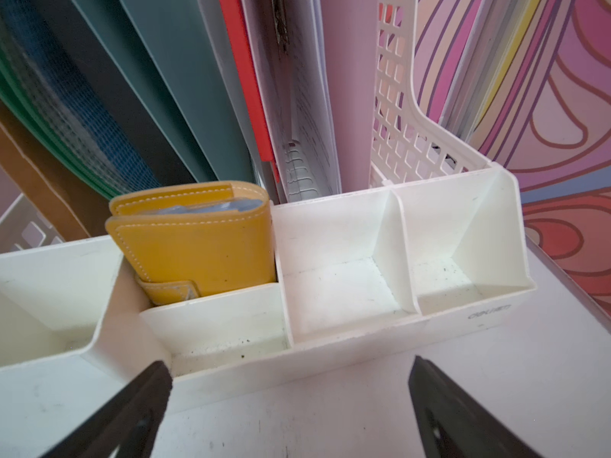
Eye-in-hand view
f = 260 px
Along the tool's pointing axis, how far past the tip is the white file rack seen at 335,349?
49 millimeters from the fingertips.

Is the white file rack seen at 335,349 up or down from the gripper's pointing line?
Move the gripper down.

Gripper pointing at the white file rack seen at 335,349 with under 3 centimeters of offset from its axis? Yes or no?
no

